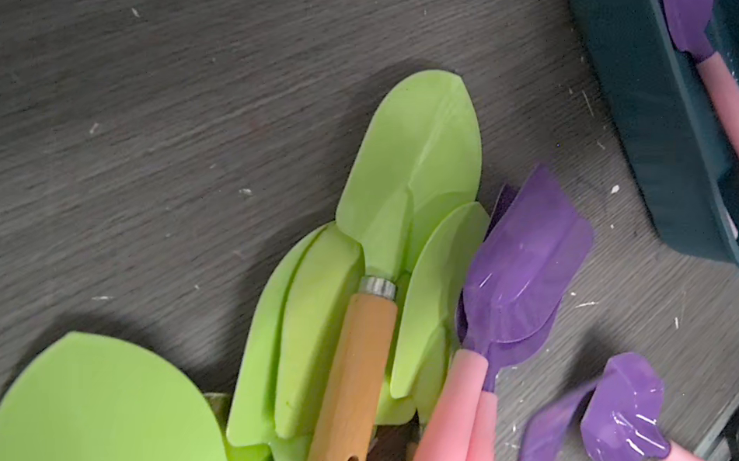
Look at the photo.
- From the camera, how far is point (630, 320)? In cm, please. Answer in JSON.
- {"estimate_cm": 32.2}
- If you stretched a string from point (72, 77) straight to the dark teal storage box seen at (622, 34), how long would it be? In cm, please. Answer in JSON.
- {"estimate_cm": 24.6}
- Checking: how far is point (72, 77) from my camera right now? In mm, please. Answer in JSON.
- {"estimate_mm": 204}
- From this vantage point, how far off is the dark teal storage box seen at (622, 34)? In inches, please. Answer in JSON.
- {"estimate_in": 10.2}
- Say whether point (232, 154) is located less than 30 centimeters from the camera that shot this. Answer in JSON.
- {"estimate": true}
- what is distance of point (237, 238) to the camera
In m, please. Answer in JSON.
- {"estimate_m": 0.225}
